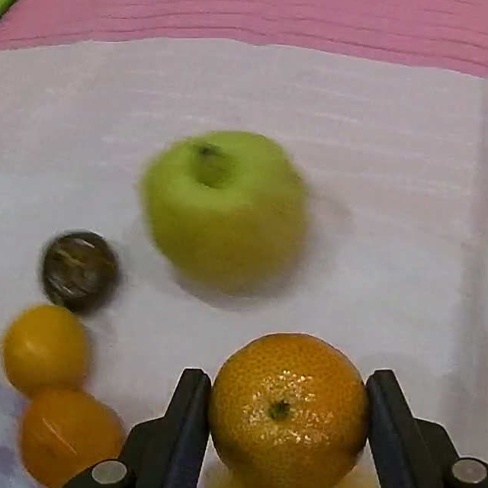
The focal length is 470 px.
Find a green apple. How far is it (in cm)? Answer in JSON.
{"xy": [223, 197], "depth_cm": 15.6}
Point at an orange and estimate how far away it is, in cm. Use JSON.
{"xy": [67, 431], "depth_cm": 14.4}
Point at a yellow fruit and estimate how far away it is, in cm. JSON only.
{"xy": [287, 404], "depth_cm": 10.1}
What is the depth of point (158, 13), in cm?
31.8
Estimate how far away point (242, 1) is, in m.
0.314
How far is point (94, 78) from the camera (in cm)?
28.6
